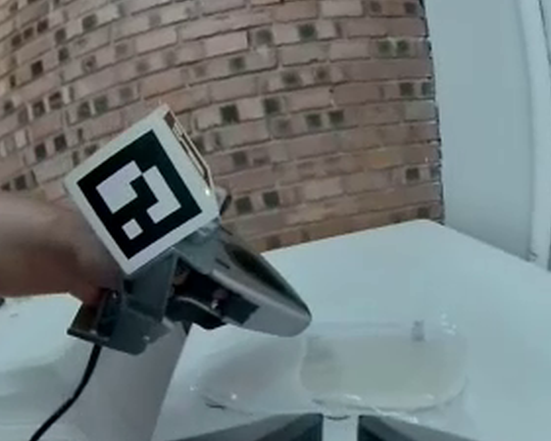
Input: Pixel (120, 387) or pixel (365, 128): which one is farther away from the camera? Reply in plain English.
Output: Pixel (365, 128) lies farther out.
Input: How far do you reckon pixel (218, 95) is from pixel (365, 128)? Measure in metres. No need to be exact. Reply in plain English.
Output: It's about 0.40 m.
Input: Pixel (218, 95) — depth? Measure in metres. No need to be exact. Reply in plain English.
Output: I'd say 0.78 m.
Input: checking depth order, pixel (467, 24) or pixel (277, 436) nearer the camera? Reply in plain English.
Output: The nearer one is pixel (277, 436).
Input: Can you tell how far pixel (151, 83) is from the camera? Measure in metres. No need to be exact. Reply in plain English.
Output: Maybe 0.78 m.
Input: Quick one: depth of pixel (538, 191)? Measure in metres. No need to be exact. Reply in plain English.
Output: I'd estimate 0.41 m.
Input: how far is pixel (538, 191) from pixel (120, 387) in real life
Measure in metres. No need to be exact. Reply in plain English.
Output: Estimated: 0.88 m.
Input: How far apart are pixel (467, 24) and pixel (151, 83) in real space, point to point? Measure in metres. No need to be exact. Reply in plain English.
Output: Looks like 0.79 m.
